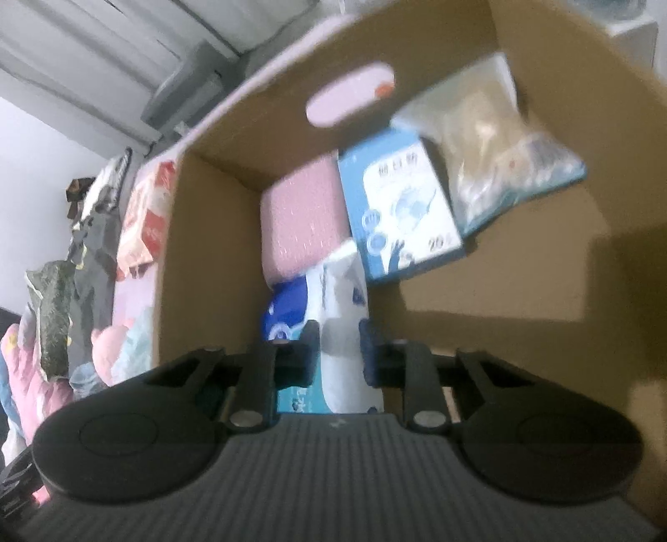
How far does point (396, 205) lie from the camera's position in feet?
0.674

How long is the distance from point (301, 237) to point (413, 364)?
0.169 meters

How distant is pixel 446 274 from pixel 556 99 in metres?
0.141

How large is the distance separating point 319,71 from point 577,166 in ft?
0.602

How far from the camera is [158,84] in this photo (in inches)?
71.78

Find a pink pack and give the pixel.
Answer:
[304, 217]

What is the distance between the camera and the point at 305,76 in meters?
0.194

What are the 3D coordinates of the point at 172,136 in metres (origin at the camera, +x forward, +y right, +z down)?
(1.734, -1.097, -0.783)

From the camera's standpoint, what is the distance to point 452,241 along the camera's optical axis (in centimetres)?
17.8

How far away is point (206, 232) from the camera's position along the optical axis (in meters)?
0.221

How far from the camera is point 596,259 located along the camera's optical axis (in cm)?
14.2

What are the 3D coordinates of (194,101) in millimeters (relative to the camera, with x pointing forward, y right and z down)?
(1508, -842, -896)

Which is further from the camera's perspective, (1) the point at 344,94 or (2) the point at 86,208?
(2) the point at 86,208

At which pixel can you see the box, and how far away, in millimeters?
[208, 249], 216 millimeters

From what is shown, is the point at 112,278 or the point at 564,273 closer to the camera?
the point at 564,273

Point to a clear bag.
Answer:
(495, 150)

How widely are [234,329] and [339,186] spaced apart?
0.437ft

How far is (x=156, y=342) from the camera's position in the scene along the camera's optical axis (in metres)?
0.158

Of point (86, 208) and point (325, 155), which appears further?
point (86, 208)

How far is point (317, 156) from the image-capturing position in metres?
0.262
